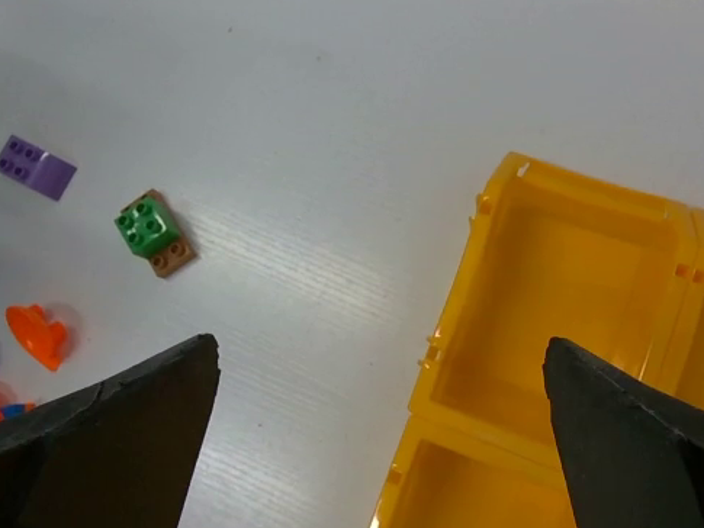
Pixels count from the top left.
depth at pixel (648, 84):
15.5 inches
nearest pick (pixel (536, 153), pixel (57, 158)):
Pixel (536, 153)
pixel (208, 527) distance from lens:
15.5 inches
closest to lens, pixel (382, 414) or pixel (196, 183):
Pixel (382, 414)
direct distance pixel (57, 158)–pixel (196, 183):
4.5 inches
